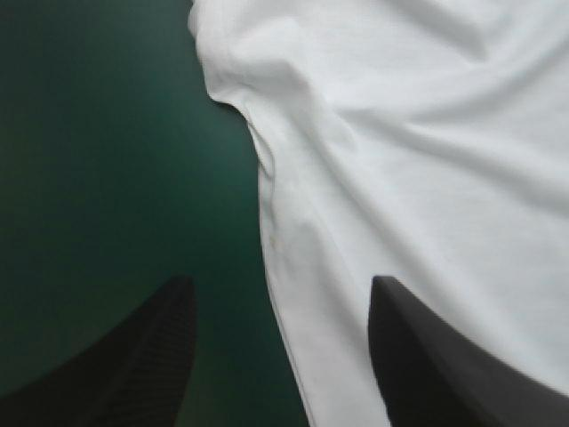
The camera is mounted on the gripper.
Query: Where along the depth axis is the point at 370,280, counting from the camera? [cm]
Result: 21.3 cm
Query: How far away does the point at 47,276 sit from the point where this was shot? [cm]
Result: 21.9 cm
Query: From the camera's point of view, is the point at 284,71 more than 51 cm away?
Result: no
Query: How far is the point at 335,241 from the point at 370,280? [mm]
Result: 25 mm
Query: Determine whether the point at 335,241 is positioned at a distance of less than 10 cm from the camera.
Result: no
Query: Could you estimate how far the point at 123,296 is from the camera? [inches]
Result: 8.6 in
